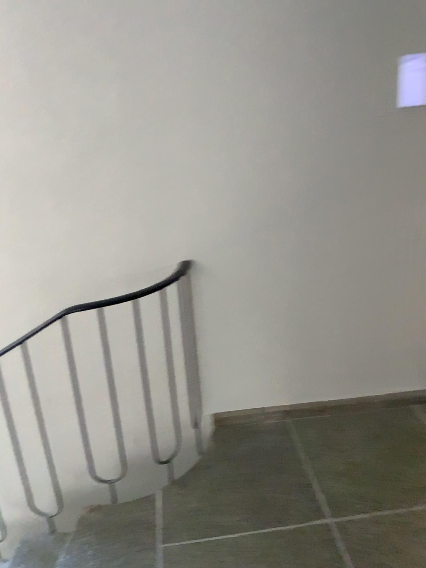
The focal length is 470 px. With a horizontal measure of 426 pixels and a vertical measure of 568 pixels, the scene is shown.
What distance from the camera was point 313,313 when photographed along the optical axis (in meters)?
2.32

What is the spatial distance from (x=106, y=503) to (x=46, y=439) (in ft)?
1.47

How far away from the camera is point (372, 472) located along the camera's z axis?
2.06 m

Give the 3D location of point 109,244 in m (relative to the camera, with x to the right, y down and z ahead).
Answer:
(-0.47, -0.15, 2.12)

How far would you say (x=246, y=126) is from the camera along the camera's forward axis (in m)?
2.01

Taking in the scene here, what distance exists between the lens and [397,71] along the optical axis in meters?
2.00

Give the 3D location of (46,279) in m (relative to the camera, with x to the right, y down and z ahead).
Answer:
(-0.76, 0.01, 2.15)

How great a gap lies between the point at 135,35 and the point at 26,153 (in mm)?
653

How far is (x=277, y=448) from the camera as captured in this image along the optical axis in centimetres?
225

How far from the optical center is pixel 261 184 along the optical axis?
6.88 feet

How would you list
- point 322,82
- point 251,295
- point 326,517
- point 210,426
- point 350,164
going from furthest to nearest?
1. point 210,426
2. point 251,295
3. point 350,164
4. point 322,82
5. point 326,517

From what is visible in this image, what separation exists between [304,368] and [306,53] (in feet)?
4.85

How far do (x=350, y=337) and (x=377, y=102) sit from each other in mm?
1117

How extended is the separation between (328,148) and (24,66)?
4.27ft

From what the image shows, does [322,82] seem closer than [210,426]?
Yes

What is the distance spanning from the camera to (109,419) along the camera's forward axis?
7.87ft

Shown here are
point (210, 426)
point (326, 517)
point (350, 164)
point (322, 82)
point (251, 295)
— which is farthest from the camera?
point (210, 426)

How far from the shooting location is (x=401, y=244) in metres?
2.23

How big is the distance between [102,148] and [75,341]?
917 mm

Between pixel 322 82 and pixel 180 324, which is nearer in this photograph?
pixel 322 82

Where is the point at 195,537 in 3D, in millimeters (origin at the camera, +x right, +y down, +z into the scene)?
(-64, 994, 1805)

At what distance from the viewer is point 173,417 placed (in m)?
2.44

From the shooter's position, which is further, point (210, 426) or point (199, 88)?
point (210, 426)
